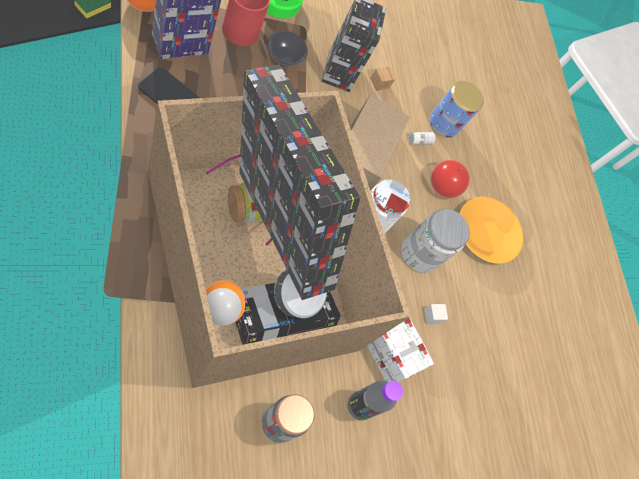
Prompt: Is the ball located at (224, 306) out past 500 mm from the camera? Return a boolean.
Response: True

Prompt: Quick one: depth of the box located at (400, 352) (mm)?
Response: Approximately 1112 mm.

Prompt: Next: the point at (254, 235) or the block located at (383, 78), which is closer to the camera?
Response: The point at (254, 235).

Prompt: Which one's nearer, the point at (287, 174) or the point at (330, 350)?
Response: The point at (287, 174).

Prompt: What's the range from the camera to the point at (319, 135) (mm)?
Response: Approximately 895 mm.

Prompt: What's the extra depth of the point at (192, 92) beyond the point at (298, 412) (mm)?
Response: Approximately 271 mm.

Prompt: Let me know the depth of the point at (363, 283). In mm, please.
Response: Approximately 1089 mm.

